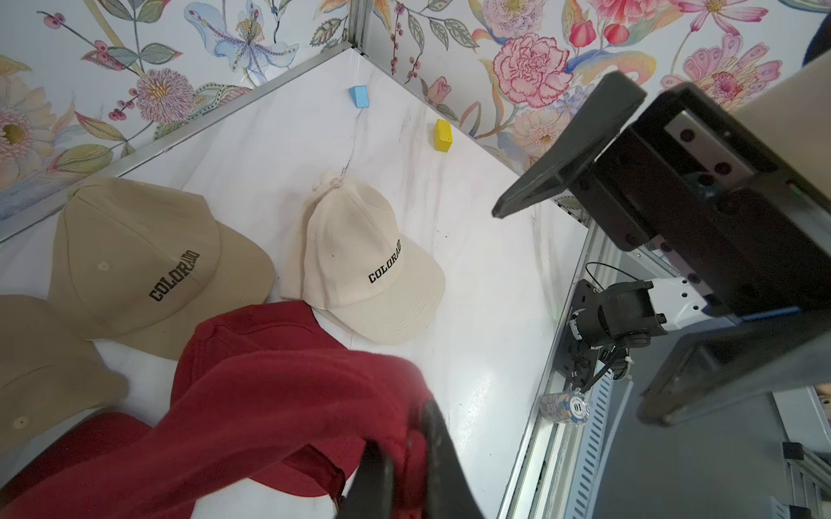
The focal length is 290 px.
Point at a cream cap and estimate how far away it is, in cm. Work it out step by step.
Location: (360, 270)
Endpoints: (299, 225), (439, 302)
Size in pixels = sqrt((439 - 299)**2 + (302 - 225)**2) = 160 px
True size ~ 23.2 cm
Depth = focal length * true size / size in pixels = 290 * 23.2 / 160 = 42.0 cm
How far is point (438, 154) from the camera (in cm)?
64.3
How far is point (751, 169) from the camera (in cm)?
12.4
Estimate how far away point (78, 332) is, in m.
0.33
